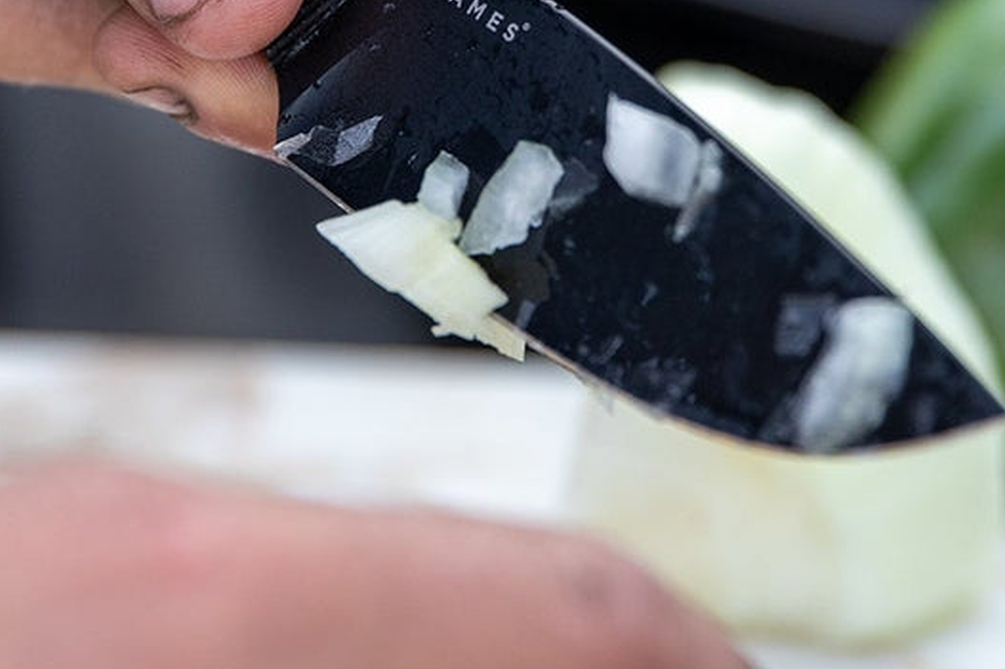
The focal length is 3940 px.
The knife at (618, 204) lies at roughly 46.6 centimeters from the camera.
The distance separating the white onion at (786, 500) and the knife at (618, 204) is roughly 8.9 centimeters.
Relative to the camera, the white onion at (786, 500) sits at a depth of 53.8 centimeters.
